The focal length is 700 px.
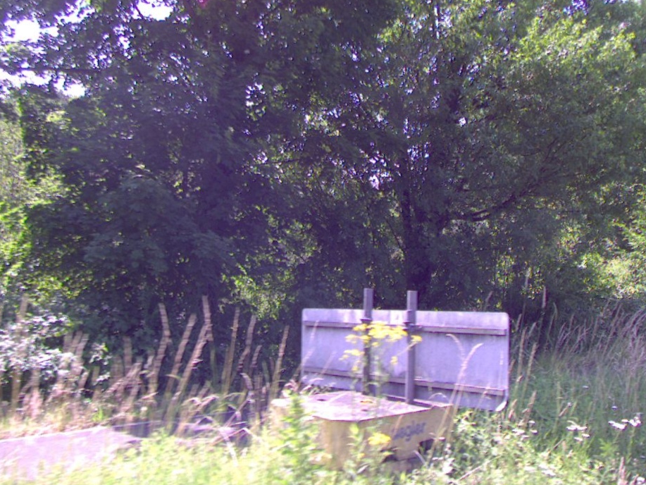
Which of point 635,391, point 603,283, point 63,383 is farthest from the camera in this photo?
point 603,283

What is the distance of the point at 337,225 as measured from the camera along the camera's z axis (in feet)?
48.2

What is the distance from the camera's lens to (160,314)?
10.9 m

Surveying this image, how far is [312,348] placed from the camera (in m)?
5.77

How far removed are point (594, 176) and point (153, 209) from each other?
10.5 meters

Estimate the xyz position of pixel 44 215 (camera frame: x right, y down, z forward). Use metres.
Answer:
(-4.39, -0.41, 10.99)

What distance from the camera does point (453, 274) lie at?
50.5ft

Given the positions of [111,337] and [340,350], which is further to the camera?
[111,337]

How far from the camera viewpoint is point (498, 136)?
45.0 ft

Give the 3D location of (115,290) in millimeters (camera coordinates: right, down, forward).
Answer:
(-3286, 725, 10967)

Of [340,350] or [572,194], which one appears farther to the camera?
[572,194]

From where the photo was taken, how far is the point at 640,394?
21.2ft

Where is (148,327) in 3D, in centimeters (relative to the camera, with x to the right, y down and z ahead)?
(-269, 125, 1063)

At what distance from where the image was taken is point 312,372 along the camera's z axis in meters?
5.73

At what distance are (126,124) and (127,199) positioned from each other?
4.86ft

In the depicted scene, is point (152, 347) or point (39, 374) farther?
point (152, 347)

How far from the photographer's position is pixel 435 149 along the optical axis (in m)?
14.9

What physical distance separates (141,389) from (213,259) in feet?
7.43

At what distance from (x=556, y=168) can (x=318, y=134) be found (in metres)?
5.14

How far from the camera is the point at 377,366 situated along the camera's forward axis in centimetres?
523

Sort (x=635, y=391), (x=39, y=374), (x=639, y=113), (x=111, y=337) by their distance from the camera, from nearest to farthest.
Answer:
(x=635, y=391), (x=39, y=374), (x=111, y=337), (x=639, y=113)

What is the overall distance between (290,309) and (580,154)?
264 inches

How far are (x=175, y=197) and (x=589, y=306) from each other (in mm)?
14446
